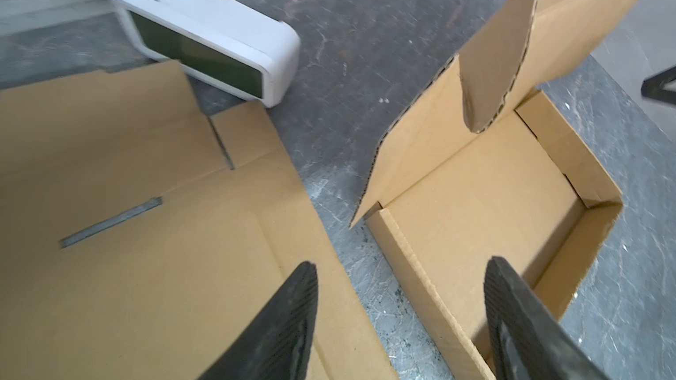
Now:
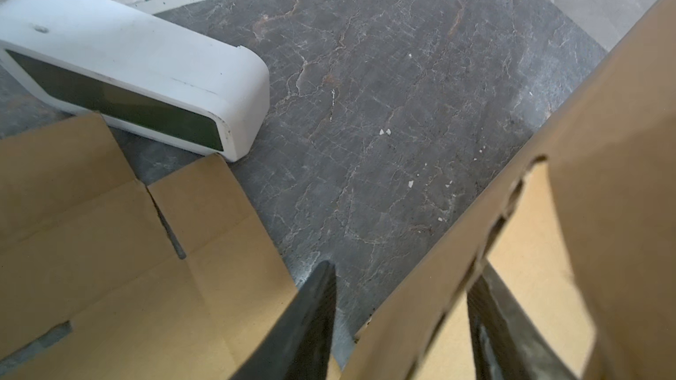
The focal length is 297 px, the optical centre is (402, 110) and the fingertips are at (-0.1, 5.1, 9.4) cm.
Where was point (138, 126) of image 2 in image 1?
[203, 73]
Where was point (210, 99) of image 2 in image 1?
[261, 57]
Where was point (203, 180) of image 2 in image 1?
[248, 117]
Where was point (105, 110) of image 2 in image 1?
[181, 59]
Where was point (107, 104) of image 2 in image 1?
[182, 56]
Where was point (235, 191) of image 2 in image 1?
[270, 128]
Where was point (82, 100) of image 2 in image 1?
[166, 51]
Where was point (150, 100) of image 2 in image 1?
[218, 54]
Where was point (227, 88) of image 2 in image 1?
[273, 50]
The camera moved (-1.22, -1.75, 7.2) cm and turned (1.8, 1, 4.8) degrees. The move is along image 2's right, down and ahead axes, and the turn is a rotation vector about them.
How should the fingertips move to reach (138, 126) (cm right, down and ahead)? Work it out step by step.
Match in image 1: (203, 73)
Lens distortion: small
Corrected for the turn = (203, 73) rotated by (-1.8, -1, -4.8) degrees = (194, 99)
Disparity in x = 194 - 138 = 56 px
Pixels from centre = 194 - 402 = -208 px
Depth = (focal length * move right - pixels from centre * move ahead) / disparity = (297 * (-1.22) - (-208) * 7.2) / 56 = (-362.34 - (-1497.6)) / 56 = 1135.26 / 56 = 20.3 cm
Right of the camera = (x - centre x) * depth / focal length = (138 - 402) * 20.3 / 297 = -18.0 cm
Down from the camera = (y - centre y) * depth / focal length = (126 - 110) * 20.3 / 297 = 1.1 cm
Offset = (right, down, depth) - fingertips = (-18.0, 1.1, 20.3) - (-0.1, 5.1, 9.4) = (-17.9, -4.0, 10.9) cm
Would closing now pinch that exact spot? no
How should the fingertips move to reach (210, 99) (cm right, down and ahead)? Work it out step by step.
Match in image 1: (261, 57)
Lens distortion: small
Corrected for the turn = (261, 57) rotated by (-1.8, -1, -4.8) degrees = (252, 78)
Disparity in x = 252 - 210 = 42 px
Pixels from centre = 252 - 402 = -150 px
Depth = (focal length * move right - pixels from centre * move ahead) / disparity = (297 * (-1.22) - (-150) * 7.2) / 42 = (-362.34 - (-1080)) / 42 = 717.66 / 42 = 17.1 cm
Right of the camera = (x - centre x) * depth / focal length = (210 - 402) * 17.1 / 297 = -11.1 cm
Down from the camera = (y - centre y) * depth / focal length = (99 - 110) * 17.1 / 297 = -0.6 cm
Offset = (right, down, depth) - fingertips = (-11.1, -0.6, 17.1) - (-0.1, 5.1, 9.4) = (-11.0, -5.7, 7.7) cm
Would closing now pinch that exact spot? no
